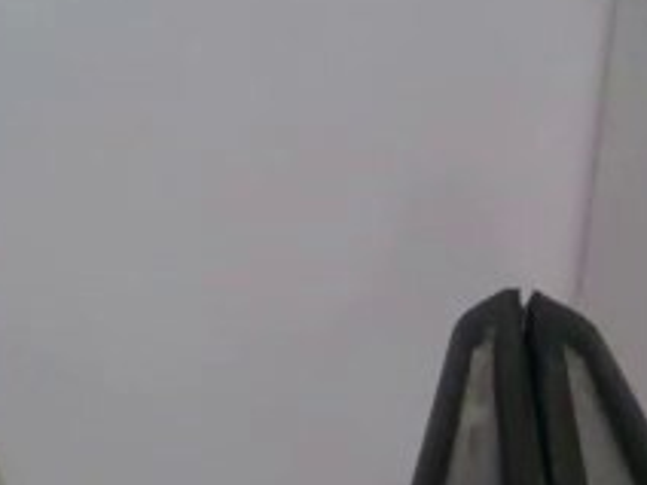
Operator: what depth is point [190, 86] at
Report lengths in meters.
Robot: About 0.744 meters
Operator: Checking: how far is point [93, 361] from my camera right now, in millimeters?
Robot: About 879 millimeters
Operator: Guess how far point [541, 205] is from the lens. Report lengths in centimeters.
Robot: About 77.8 centimeters
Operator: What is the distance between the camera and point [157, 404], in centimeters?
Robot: About 90.3 centimeters
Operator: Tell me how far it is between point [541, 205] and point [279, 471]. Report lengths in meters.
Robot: About 0.365 meters
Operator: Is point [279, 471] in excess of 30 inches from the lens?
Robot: Yep
